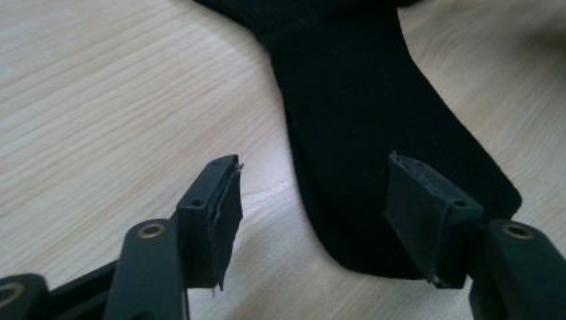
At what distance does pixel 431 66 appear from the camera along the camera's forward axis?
0.178 m

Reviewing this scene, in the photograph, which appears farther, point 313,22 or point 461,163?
point 313,22

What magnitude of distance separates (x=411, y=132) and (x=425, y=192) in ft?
0.286

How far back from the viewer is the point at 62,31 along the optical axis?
17.9 centimetres

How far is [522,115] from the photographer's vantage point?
6.43 inches

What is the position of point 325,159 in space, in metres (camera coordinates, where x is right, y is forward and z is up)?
(0.021, 0.138, 0.000)

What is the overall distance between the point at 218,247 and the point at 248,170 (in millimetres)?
73

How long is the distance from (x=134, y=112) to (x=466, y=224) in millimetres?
155

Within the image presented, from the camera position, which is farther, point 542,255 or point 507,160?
point 507,160

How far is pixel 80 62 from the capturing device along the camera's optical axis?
16.8 cm

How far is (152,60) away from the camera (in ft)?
0.559

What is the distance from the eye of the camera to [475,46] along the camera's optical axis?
187mm

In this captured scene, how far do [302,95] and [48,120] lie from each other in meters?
0.135

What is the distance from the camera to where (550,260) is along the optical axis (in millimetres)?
56

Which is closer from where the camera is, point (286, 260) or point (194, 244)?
point (194, 244)

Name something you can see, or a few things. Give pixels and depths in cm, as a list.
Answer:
- black sock [361,120]: 15.8 cm

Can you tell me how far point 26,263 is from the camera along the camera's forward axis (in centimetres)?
11.8

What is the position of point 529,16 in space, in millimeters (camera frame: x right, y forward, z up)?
(174, 202, 100)
